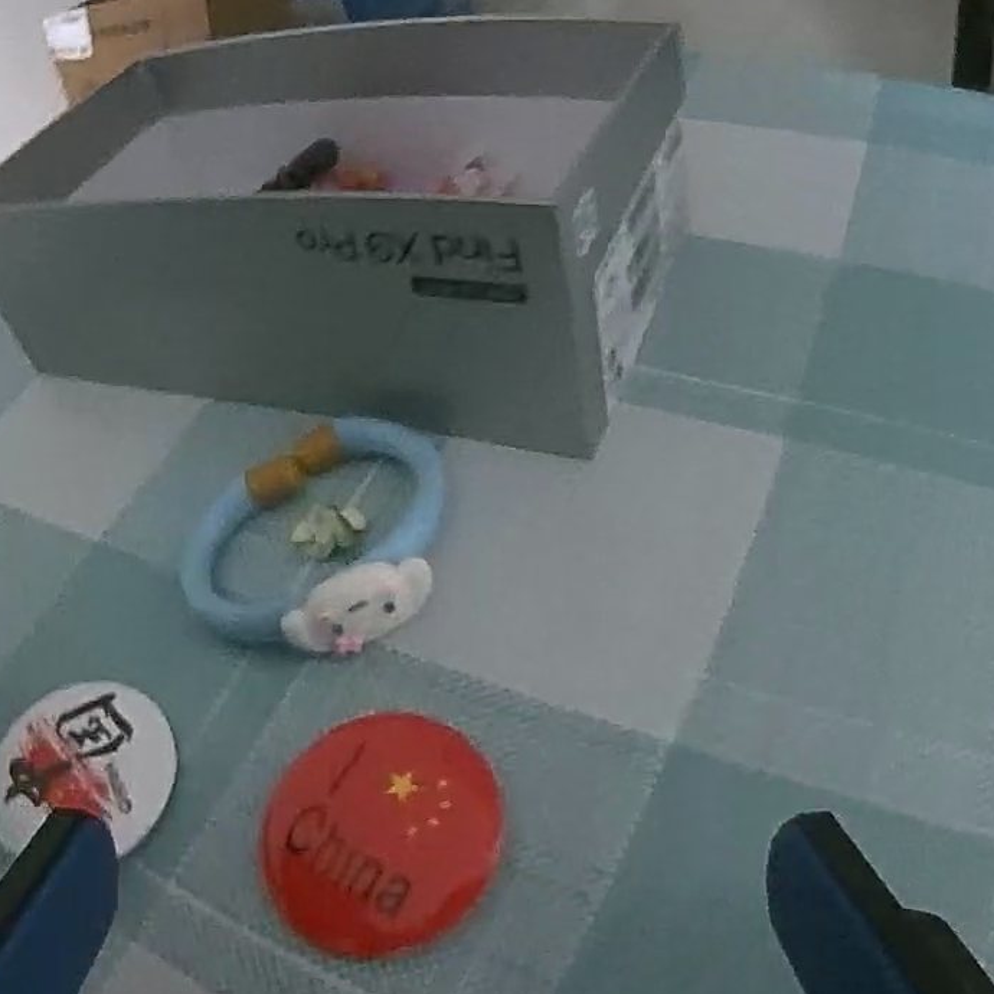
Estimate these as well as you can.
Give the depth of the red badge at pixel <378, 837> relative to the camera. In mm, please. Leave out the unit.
136
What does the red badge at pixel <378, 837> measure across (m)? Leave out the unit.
0.043
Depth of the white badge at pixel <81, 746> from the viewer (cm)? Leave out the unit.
16.2
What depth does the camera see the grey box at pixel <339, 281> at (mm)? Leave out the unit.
172
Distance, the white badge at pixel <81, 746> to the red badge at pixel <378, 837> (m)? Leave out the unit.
0.067
